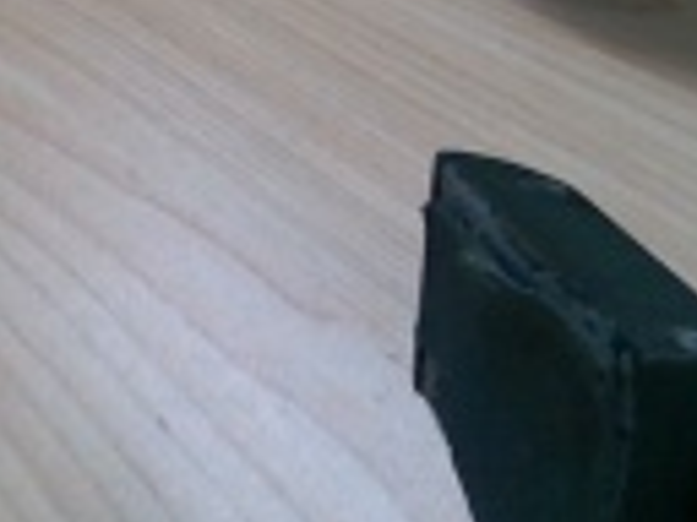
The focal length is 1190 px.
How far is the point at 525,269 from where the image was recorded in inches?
3.42

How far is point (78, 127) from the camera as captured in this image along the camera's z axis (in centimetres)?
24.2

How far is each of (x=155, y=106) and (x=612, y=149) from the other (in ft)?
0.29

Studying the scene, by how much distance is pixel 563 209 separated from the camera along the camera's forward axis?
0.312ft

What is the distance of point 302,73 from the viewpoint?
9.62 inches

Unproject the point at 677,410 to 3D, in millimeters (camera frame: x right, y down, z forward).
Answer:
(19, 9, 78)

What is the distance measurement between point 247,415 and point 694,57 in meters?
0.11

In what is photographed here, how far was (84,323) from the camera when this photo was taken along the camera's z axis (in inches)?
8.55

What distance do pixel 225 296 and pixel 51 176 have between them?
48mm

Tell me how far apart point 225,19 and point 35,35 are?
0.04m

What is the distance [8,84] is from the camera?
25.0cm

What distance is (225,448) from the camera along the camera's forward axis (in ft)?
0.66

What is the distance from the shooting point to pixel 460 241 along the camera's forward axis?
95 millimetres

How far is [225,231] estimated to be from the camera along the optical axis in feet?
0.74

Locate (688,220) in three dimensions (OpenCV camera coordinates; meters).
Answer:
(0.056, -0.008, 0.219)

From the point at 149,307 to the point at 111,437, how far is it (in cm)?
2.6

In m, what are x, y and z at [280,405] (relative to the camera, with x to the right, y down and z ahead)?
(-0.012, 0.024, 0.206)
